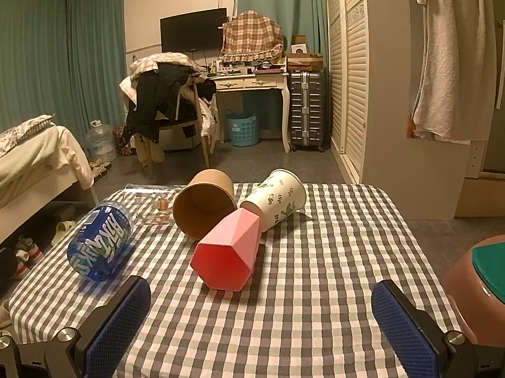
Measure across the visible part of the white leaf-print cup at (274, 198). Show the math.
Real span ≈ 6.1 cm
Opposite edges: (260, 183), (289, 215)
Span in pixels = √((289 − 260)² + (215 − 183)²) = 43 px
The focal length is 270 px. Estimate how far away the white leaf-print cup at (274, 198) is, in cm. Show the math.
Depth = focal length × real span / span in pixels = 270 × 6.1 / 43 = 38.3 cm
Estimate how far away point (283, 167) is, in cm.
203.1
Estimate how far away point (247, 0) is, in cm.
206.9
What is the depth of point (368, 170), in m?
1.17
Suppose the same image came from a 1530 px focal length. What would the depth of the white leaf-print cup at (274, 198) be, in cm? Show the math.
Depth = focal length × real span / span in pixels = 1530 × 6.1 / 43 = 217.0 cm
